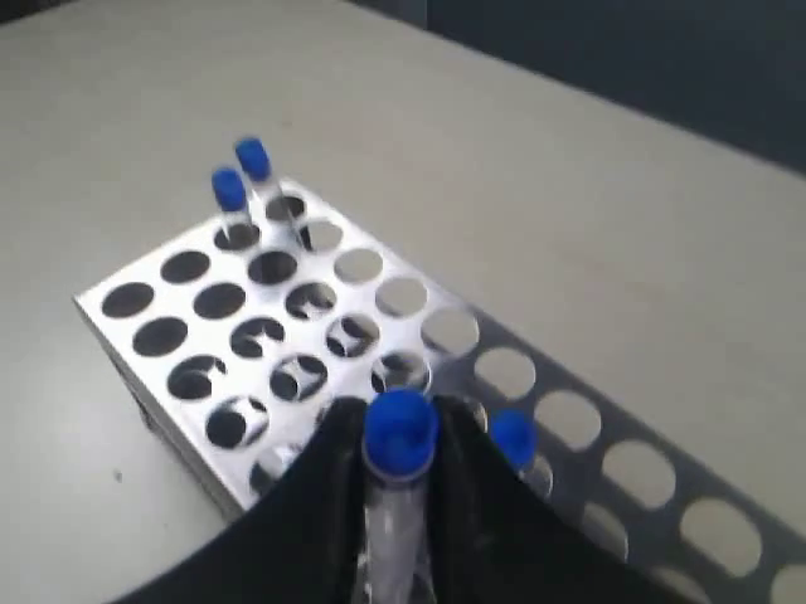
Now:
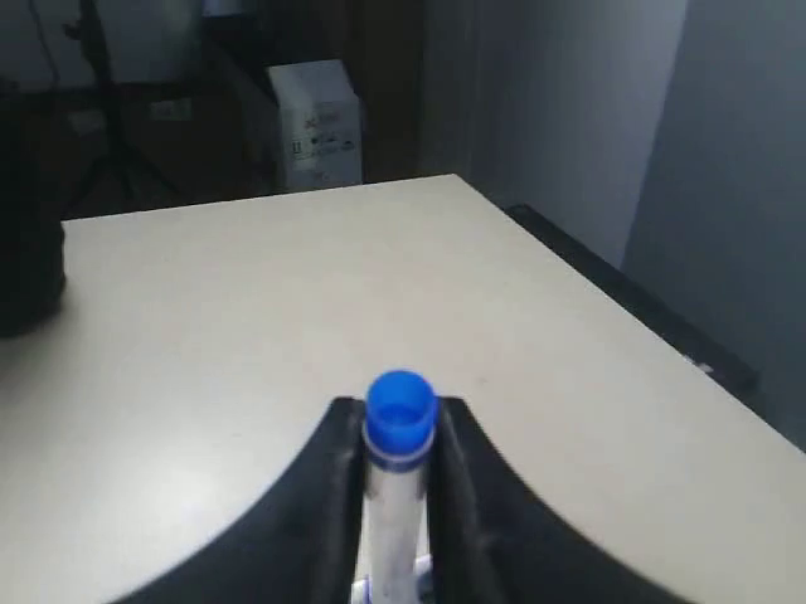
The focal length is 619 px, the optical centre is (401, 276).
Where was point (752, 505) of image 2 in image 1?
[554, 151]
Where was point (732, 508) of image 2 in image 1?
[538, 159]
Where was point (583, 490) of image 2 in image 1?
[405, 183]
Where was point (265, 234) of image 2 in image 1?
[19, 65]
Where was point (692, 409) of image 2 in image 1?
[493, 98]
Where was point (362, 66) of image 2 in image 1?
out of view
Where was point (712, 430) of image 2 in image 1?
[513, 108]
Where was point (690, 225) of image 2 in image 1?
out of view
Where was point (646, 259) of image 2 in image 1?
[450, 20]
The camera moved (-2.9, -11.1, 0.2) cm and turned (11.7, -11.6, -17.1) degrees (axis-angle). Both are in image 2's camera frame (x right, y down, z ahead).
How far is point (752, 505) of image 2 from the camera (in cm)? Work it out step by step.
Same point in image 1: (554, 151)
Lens distortion: small
With the camera's turn undone = (554, 151) rotated by (-11.7, 11.6, 17.1) degrees = (705, 346)
Parallax in y = 346 - 505 = -159 px
Pixels from centre = 346 - 276 = 70 px
Depth = (focal length * move down - pixels from centre * move ahead) / parallax = (619 * (-11.1) - 70 * 0.2) / (-159) = (-6870.9 - 14) / (-159) = -6884.9 / (-159) = 43.3 cm
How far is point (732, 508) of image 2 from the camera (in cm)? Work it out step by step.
Same point in image 1: (538, 159)
Lens distortion: small
With the camera's turn undone = (538, 159) rotated by (-11.7, 11.6, 17.1) degrees = (686, 349)
Parallax in y = 349 - 508 = -159 px
Pixels from centre = 349 - 276 = 73 px
Depth = (focal length * move down - pixels from centre * move ahead) / parallax = (619 * (-11.1) - 73 * 0.2) / (-159) = (-6870.9 - 14.6) / (-159) = -6885.5 / (-159) = 43.3 cm
